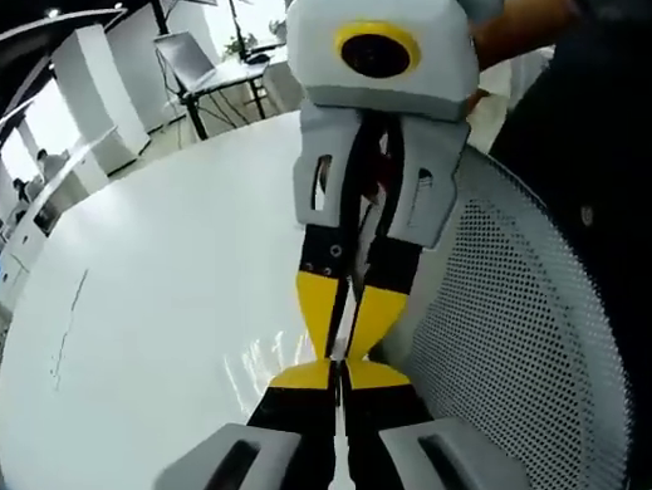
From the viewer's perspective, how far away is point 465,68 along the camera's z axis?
0.066 metres

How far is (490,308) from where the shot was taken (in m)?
0.167

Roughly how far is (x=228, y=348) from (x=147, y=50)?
16.580ft

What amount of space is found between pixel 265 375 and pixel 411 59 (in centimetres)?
27.7

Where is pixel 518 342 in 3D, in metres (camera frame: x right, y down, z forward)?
(0.130, 0.068, 0.137)

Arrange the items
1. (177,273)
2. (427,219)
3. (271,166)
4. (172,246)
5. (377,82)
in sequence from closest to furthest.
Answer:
(377,82), (427,219), (177,273), (172,246), (271,166)

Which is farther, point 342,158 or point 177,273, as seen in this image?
point 177,273

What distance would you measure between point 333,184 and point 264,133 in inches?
23.32

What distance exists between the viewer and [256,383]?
240mm

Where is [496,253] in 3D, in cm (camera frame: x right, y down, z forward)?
(12.3, 0.7, 16.4)

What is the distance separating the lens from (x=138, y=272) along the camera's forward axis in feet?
1.259

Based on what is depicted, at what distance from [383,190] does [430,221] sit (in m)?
0.037

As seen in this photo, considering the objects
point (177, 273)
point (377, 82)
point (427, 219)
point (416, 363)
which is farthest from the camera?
point (177, 273)

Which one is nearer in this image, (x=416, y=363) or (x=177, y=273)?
(x=416, y=363)

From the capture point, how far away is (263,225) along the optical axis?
15.46 inches

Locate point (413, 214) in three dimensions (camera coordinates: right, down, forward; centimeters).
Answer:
(3.9, -1.4, 11.4)

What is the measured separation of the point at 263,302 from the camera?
0.305 metres

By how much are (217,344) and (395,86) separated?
300mm

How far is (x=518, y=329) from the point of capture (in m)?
0.140

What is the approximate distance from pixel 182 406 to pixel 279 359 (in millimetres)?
133

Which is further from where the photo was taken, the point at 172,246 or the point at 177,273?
the point at 172,246

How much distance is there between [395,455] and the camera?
4.6 centimetres

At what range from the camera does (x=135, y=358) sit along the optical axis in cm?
27.3
